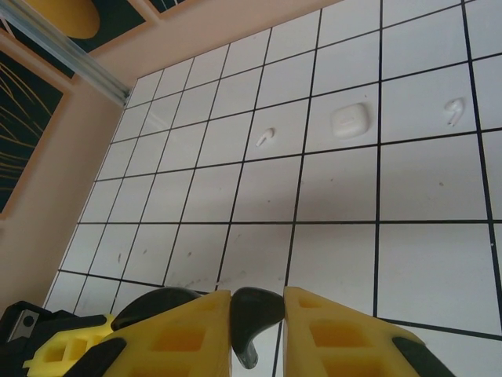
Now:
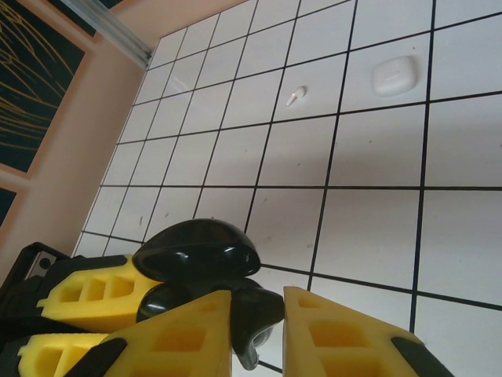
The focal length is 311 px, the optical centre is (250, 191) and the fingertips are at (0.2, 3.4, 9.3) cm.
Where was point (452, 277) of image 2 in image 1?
[407, 303]
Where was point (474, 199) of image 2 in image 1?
[420, 232]
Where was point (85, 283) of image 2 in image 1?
[68, 343]
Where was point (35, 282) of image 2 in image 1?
[20, 343]
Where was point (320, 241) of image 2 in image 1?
[290, 274]
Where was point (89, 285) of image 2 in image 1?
[71, 344]
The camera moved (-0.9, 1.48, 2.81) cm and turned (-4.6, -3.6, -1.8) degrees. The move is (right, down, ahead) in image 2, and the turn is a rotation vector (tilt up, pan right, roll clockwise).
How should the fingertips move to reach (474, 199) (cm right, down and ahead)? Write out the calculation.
Match in image 1: (420, 232)
Lens distortion: small
With the camera's turn undone = (420, 232) rotated by (4.6, 3.6, 1.8) degrees = (444, 214)
Disparity in x = 444 - 474 = -30 px
Pixels from centre = 444 - 250 = 194 px
Depth = (focal length * move right - pixels from centre * move ahead) / disparity = (311 * (-0.9) - 194 * 2.81) / (-30) = (-279.9 - 545.14) / (-30) = -825.04 / (-30) = 27.5 cm
Right of the camera ≈ 20.0 cm
Down from the camera ≈ 0.7 cm
Offset = (right, down, depth) - fingertips = (20.0, 0.7, 27.5) - (0.2, 3.4, 9.3) = (19.8, -2.7, 18.2) cm
Would the fingertips close on that exact spot? no
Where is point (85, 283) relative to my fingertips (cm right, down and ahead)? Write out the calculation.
Match in image 1: (68, 343)
Lens distortion: too large to triangulate
Estimated depth ≈ 13.2 cm
Right of the camera = (x - centre x) * depth / focal length = (85 - 250) * 13.2 / 311 = -7.0 cm
Down from the camera = (y - centre y) * depth / focal length = (283 - 191) * 13.2 / 311 = 3.9 cm
Offset = (right, down, depth) - fingertips = (-7.0, 3.9, 13.2) - (0.2, 3.4, 9.3) = (-7.2, 0.5, 3.9) cm
Would the fingertips close on that exact spot? no
